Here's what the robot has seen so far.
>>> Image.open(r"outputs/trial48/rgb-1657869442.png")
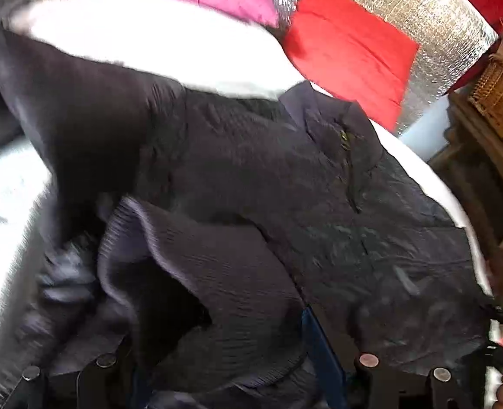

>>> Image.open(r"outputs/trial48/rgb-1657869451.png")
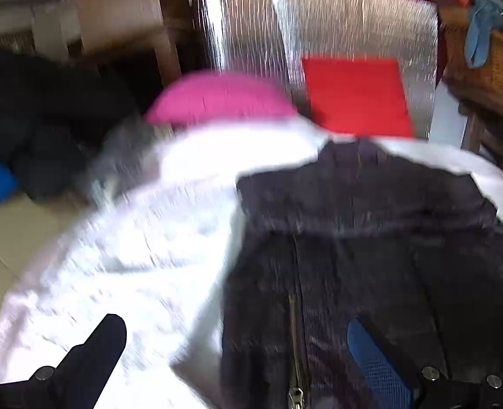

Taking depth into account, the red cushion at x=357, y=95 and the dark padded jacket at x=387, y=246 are 29.2 inches apart.
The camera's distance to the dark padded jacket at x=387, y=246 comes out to 12.9 inches.
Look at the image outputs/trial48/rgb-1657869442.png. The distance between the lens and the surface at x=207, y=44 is 12.4 inches.
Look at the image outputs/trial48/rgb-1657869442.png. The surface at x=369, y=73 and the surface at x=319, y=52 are 5.9 inches apart.
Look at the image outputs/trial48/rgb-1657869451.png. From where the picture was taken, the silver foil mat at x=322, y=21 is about 34.0 inches away.
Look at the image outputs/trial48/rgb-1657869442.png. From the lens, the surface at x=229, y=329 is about 4.0 inches away.
